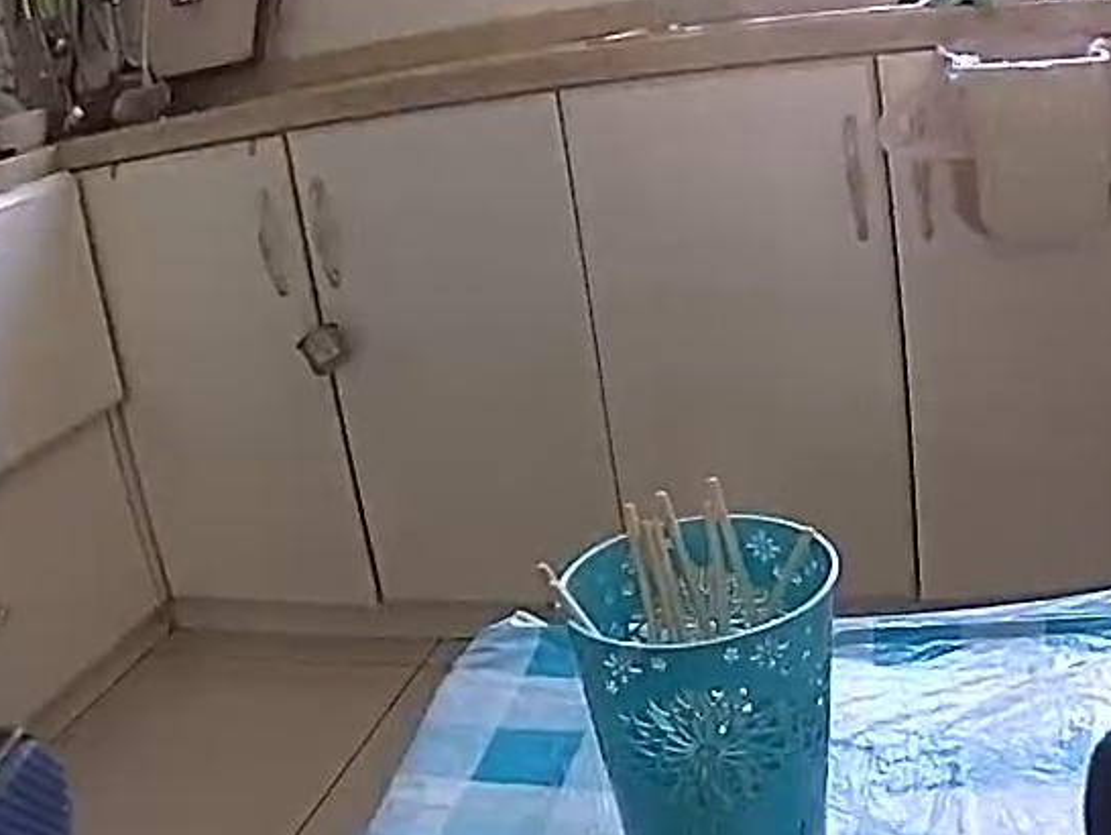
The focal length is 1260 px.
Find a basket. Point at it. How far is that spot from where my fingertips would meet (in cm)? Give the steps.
Where the fingertips would meet: at (591, 734), depth: about 12.9 cm
Basket: at (709, 732), depth: about 52.8 cm
Ahead = object depth - fingertip depth = 52.8 - 12.9 = 39.9 cm
Right of the fingertips: about 5.5 cm
Down from the fingertips: about 11.2 cm
Total distance = sqrt(ahead^2 + right^2 + down^2) = sqrt(39.9^2 + 5.5^2 + 11.2^2) = 41.8 cm
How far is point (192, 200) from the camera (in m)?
1.604
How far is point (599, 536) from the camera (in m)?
1.614
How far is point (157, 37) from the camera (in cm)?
195.6
